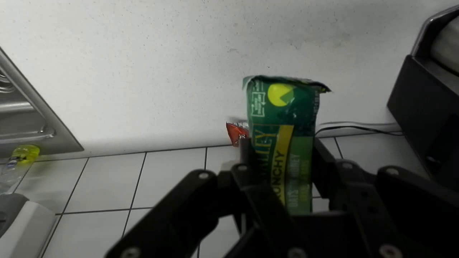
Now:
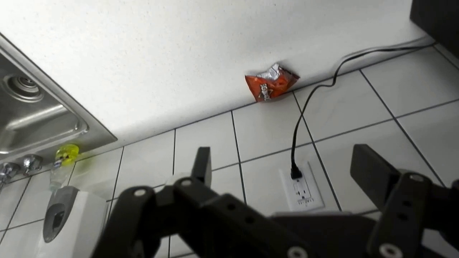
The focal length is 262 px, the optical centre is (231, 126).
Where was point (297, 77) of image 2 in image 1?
hidden
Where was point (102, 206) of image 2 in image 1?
[49, 219]
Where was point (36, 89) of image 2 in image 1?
[8, 81]
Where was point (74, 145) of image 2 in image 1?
[35, 146]
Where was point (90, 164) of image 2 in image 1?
[48, 168]
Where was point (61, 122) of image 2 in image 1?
[26, 120]
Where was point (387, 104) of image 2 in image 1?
hidden
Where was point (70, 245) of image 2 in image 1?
out of view
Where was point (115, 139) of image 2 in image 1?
[81, 149]
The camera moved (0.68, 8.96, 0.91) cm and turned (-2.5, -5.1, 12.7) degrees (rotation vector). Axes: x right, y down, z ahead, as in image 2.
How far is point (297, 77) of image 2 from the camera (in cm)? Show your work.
Match in image 1: hidden, so can't triangulate
Depth by eye ≈ 75.9 cm
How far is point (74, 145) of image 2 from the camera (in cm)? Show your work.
Match in image 1: (35, 146)
Lens distortion: small
Without the rotation = (35, 146) rotated by (2.5, 5.1, -12.7) degrees = (77, 171)
Disparity in y = 171 − 145 = 26 px
Pixels from centre = 171 − 126 = 45 px
Depth = (focal length × move down − pixels from centre × move ahead) ÷ disparity = (262 × 8.96 − 45 × 0.91) ÷ 26 = (2347.52 − 40.95) ÷ 26 = 2306.57 ÷ 26 = 88.7 cm
